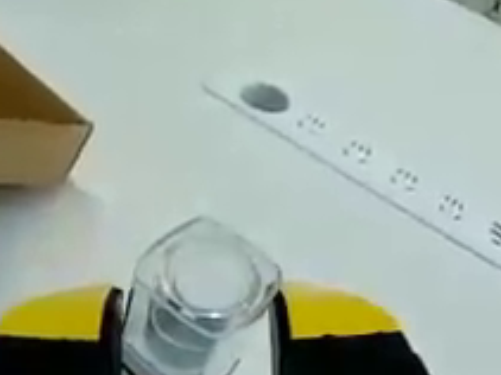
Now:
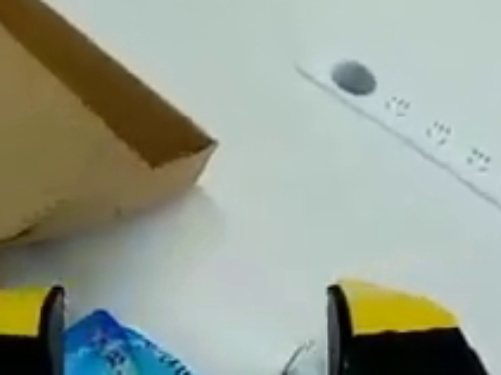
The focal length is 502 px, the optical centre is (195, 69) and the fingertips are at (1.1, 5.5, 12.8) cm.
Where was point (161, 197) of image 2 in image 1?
[32, 184]
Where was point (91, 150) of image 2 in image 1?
out of view
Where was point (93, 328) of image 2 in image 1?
out of view
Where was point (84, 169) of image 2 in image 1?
out of view
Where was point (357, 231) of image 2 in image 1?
[261, 235]
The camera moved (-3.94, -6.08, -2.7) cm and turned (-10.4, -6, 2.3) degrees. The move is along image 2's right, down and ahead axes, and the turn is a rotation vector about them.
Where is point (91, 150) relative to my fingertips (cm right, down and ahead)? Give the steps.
Same point in image 1: out of view, so can't triangulate
Depth by eye ~ 29.6 cm
Right of the camera ~ -6.3 cm
Down from the camera ~ 4.9 cm
From the fingertips = (right, down, depth) - fingertips = (-6.3, 4.9, 29.6) - (1.1, 5.5, 12.8) = (-7.4, -0.6, 16.8) cm
Is that point where the fingertips would close? no
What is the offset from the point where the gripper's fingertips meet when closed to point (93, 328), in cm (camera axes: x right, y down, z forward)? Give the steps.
Same point in image 1: out of view, so can't triangulate
Depth by eye ~ 20.5 cm
Right of the camera ~ -4.6 cm
Down from the camera ~ 11.9 cm
From the fingertips = (right, down, depth) - fingertips = (-4.6, 11.9, 20.5) - (1.1, 5.5, 12.8) = (-5.7, 6.4, 7.7) cm
Is that point where the fingertips would close? no
